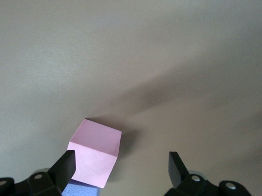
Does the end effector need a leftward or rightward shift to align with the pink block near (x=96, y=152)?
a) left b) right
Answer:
a) left
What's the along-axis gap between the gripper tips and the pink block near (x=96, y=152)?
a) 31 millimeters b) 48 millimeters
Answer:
a) 31 millimeters
